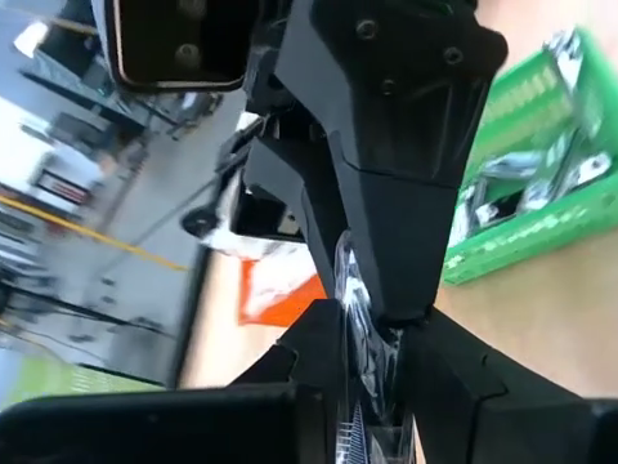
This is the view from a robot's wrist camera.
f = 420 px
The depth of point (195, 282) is 59 centimetres.
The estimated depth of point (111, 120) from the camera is 457 centimetres.
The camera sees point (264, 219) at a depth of 20 centimetres.
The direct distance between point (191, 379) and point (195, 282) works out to 14 centimetres.
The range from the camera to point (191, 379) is 51 centimetres.
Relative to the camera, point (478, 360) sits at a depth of 7 centimetres.
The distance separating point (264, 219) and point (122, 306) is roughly 346 centimetres.
